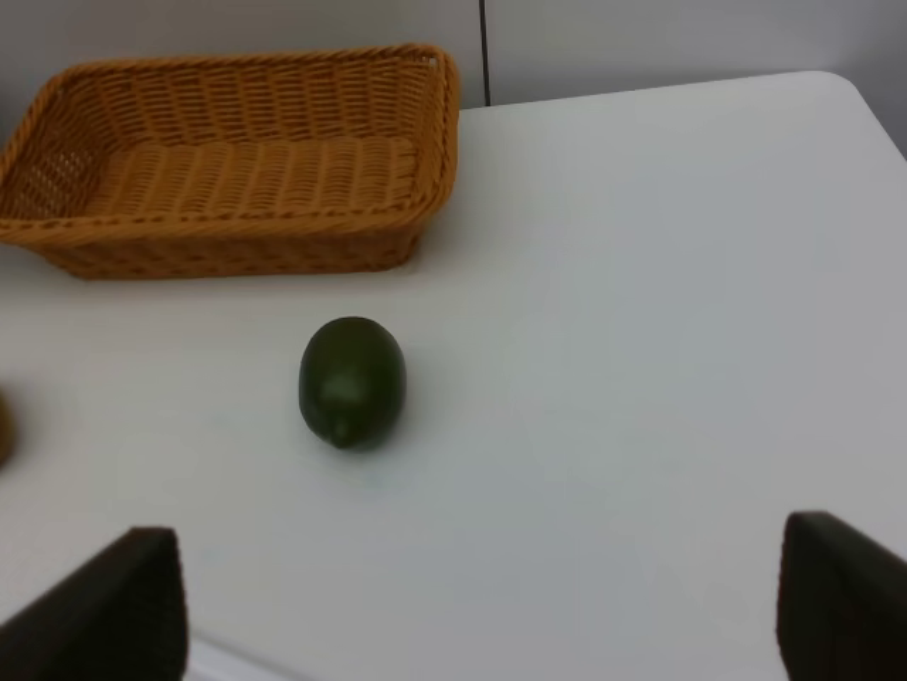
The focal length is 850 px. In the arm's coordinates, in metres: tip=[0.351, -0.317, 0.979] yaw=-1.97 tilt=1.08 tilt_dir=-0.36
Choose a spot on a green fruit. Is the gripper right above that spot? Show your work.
Green fruit: pixel (352, 380)
Where the gripper would land: below the picture
Error right in the picture ≈ -0.068 m
Error up in the picture ≈ 0.199 m
Picture right, in the arm's axes = (cos(yaw), sin(yaw)) = (cos(-1.97), sin(-1.97)) = (-0.389, -0.921)
Picture up, in the arm's axes = (-sin(yaw), cos(yaw)) = (0.921, -0.389)
Move = error right × picture right + error up × picture up = -0.068 × (-0.389, -0.921) + 0.199 × (0.921, -0.389) = (0.210, -0.015) m
New position = tip + move = (0.351, -0.317) + (0.210, -0.015) = (0.561, -0.332) m
Length of the move = √(0.210² + (-0.015)²) = 0.211 m
Lined up (within 0.02 m)? 0.211 ≥ 0.02, so no
